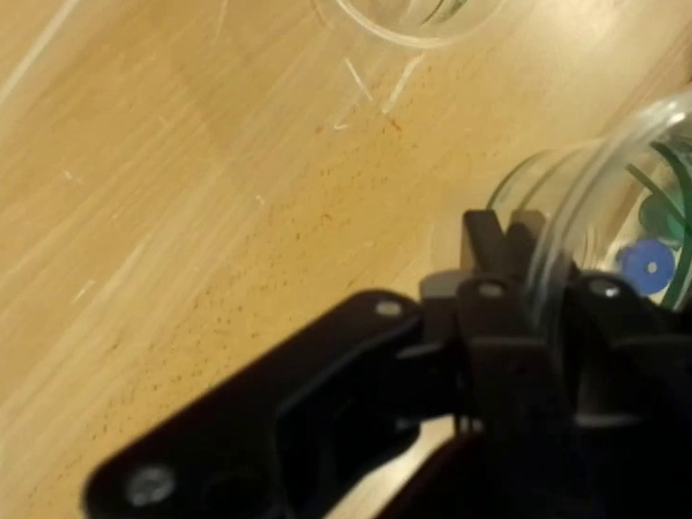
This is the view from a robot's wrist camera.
distance camera point (508,377) -> 9.6cm
distance camera point (64,128) -> 38.1cm
distance camera point (129,4) -> 37.9cm
distance camera point (373,50) -> 39.9cm
distance camera point (368,215) -> 41.1cm
distance camera point (235,136) -> 39.4cm
So how far away from us is point (338,154) in this picture? -> 40.4cm
How far is point (373,50) from point (129,4)? -> 13.6cm
